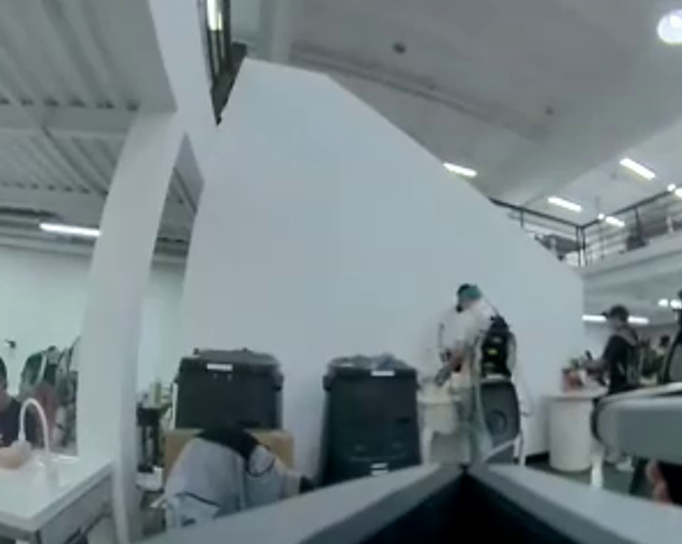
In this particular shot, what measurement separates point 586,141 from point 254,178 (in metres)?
7.00

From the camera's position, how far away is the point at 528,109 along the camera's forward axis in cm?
588.4

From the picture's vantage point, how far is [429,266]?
3113 mm

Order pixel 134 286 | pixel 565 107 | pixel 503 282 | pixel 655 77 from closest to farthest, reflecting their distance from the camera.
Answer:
pixel 134 286 → pixel 503 282 → pixel 655 77 → pixel 565 107

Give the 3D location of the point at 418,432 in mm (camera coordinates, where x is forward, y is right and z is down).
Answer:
(1981, 438, 999)

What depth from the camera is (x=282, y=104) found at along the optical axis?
3.17 meters

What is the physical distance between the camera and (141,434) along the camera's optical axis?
8.861 ft

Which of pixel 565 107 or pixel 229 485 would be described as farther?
pixel 565 107

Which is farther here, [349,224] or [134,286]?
[349,224]

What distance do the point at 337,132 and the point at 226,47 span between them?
4.339 ft

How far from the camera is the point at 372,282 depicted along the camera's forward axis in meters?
2.97

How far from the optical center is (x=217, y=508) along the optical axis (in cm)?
119.3

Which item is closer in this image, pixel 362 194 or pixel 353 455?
pixel 353 455

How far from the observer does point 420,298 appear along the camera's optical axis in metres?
3.03

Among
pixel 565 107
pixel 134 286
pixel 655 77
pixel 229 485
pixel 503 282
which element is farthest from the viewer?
pixel 565 107

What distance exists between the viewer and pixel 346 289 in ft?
9.58

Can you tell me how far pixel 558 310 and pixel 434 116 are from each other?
522.5cm

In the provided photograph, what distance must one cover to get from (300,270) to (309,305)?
0.29 metres

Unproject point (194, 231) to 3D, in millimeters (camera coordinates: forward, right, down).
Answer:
(2783, -1150, -315)

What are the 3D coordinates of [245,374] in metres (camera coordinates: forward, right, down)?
(1.917, -0.539, 0.551)

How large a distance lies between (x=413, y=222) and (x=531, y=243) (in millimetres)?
1464

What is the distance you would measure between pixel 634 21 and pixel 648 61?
0.85m

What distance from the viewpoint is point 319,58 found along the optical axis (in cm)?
618.9
